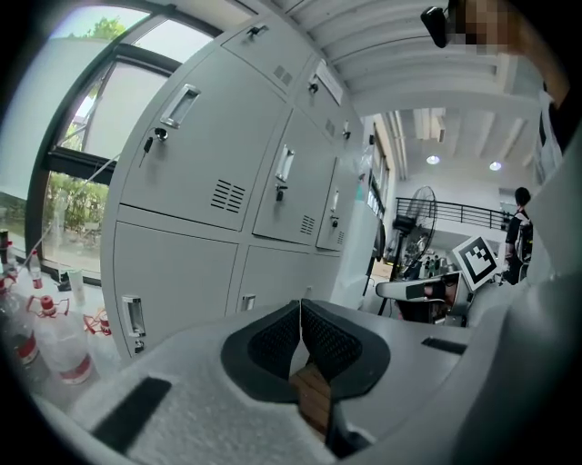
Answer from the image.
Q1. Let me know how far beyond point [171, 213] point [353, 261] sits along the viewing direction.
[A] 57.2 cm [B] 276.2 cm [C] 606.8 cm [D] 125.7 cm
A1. A

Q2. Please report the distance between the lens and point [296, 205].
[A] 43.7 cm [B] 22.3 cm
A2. A

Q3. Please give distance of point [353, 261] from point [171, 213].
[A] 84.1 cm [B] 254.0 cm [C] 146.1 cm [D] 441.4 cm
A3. A

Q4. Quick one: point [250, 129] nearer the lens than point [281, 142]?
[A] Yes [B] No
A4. A

